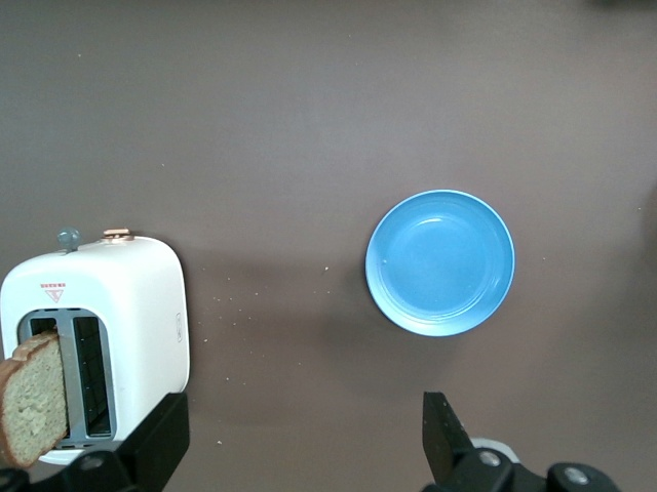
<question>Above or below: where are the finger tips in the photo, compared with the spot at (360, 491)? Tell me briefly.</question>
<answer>The finger tips appear above the spot at (360, 491) in the photo.</answer>
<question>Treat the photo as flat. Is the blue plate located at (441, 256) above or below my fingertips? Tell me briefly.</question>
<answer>The blue plate located at (441, 256) appears above the fingertips in the photo.</answer>
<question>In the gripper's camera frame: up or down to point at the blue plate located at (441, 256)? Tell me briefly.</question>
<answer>Up, in its own frame.</answer>
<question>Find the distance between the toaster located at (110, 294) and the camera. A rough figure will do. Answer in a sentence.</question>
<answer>It's 38 cm away.</answer>
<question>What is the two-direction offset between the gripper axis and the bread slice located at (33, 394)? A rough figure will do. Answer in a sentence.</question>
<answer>Move 26 cm left and 9 cm down.</answer>
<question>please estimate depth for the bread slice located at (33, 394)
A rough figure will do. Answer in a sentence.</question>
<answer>That's 36 cm.</answer>
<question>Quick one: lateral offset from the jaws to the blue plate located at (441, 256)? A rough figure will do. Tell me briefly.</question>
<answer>Probably 16 cm right.</answer>
